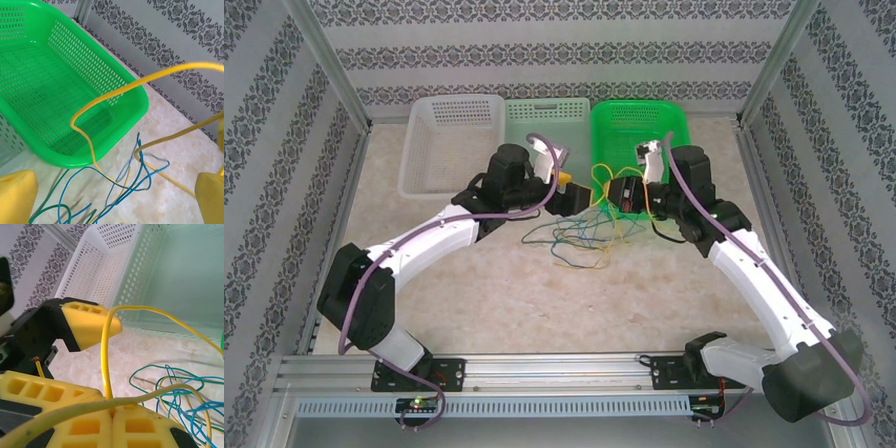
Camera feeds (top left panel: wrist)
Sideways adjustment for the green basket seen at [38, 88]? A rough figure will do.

Approximately 6 in left.

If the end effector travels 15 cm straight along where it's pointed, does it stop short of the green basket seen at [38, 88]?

yes

